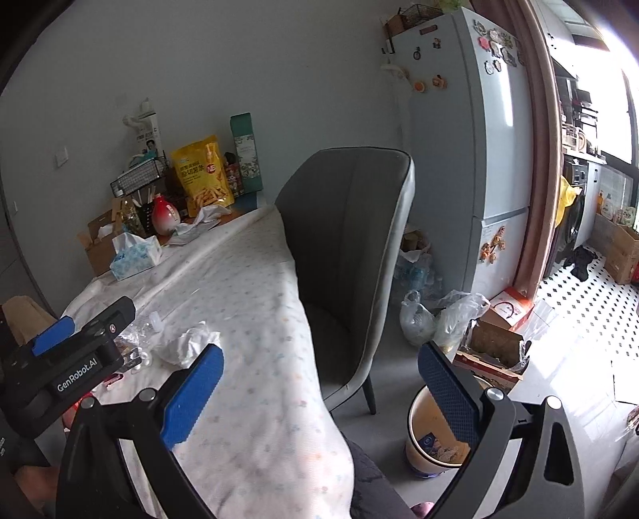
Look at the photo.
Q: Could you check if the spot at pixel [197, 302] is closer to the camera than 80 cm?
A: yep
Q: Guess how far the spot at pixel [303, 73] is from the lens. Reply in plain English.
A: Measured from the camera, the spot at pixel [303, 73] is 84.5 cm away.
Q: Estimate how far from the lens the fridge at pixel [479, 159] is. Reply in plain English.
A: From the lens, the fridge at pixel [479, 159] is about 68.6 cm away.
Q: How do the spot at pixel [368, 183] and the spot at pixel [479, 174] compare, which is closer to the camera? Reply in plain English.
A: Looking at the spot at pixel [368, 183] and the spot at pixel [479, 174], the camera sits closer to the spot at pixel [368, 183].
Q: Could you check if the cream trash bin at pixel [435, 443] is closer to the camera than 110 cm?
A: yep
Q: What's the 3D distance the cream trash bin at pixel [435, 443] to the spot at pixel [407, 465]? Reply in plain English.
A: The cream trash bin at pixel [435, 443] and the spot at pixel [407, 465] are 18.2 cm apart.
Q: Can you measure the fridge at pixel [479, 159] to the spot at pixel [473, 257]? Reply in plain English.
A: The spot at pixel [473, 257] lies at a distance from the fridge at pixel [479, 159] of about 41.6 cm.
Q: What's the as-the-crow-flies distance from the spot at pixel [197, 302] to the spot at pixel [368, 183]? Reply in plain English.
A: The distance separating the spot at pixel [197, 302] and the spot at pixel [368, 183] is roughly 40.8 cm.
